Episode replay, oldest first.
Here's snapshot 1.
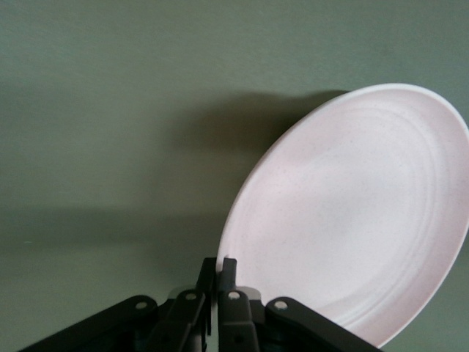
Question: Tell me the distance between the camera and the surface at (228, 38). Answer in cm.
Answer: 19.4

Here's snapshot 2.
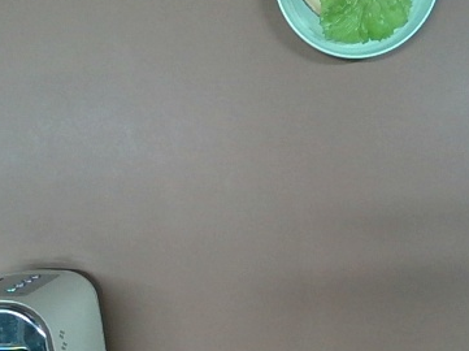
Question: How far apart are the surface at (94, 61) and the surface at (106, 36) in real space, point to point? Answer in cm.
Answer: 3.4

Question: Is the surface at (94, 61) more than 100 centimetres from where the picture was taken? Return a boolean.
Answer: false

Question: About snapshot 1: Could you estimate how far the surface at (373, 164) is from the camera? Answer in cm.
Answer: 19.3

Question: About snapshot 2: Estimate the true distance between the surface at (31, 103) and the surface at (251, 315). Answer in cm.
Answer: 39.5

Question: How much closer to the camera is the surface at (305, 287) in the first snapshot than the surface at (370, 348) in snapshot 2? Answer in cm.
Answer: 43.8

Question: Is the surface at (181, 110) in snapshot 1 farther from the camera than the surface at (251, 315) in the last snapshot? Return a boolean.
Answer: false

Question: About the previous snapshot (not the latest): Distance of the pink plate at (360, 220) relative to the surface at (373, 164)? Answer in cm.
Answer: 4.5

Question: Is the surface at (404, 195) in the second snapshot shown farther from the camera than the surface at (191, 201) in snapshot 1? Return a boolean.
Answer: true

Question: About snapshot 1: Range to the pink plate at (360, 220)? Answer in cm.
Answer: 21.2

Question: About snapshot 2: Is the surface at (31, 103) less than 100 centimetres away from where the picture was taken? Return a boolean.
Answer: true

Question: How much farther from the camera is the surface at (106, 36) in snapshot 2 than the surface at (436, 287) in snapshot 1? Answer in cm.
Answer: 43.0

